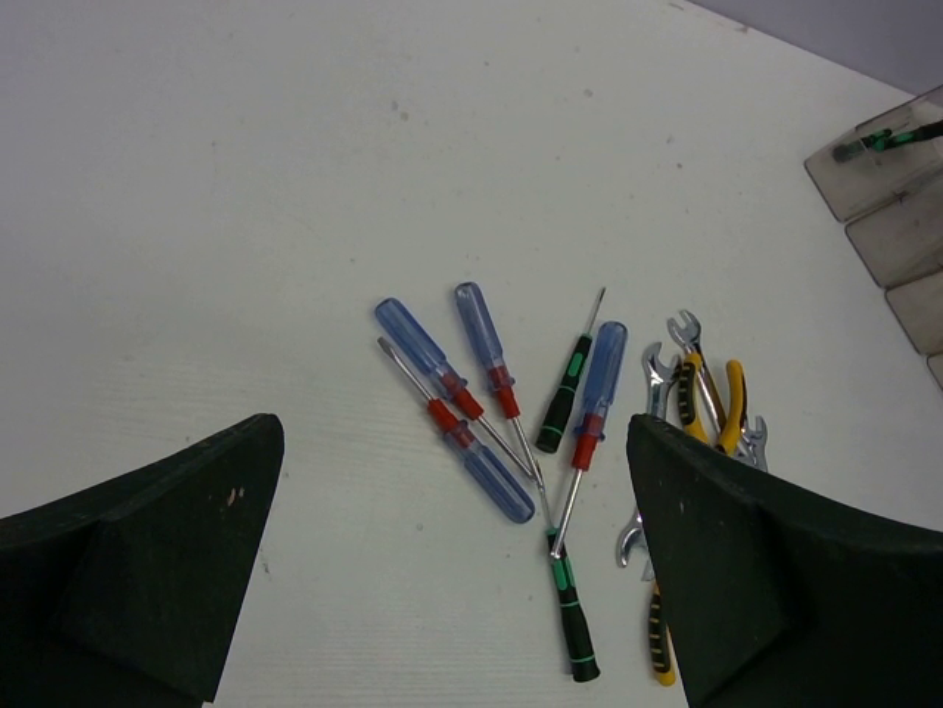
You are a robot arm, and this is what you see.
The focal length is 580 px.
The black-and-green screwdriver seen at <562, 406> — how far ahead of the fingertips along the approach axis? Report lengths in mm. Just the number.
156

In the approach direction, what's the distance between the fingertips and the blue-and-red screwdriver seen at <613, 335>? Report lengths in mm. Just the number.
214

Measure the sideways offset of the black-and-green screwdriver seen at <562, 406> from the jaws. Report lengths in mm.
69 to the right

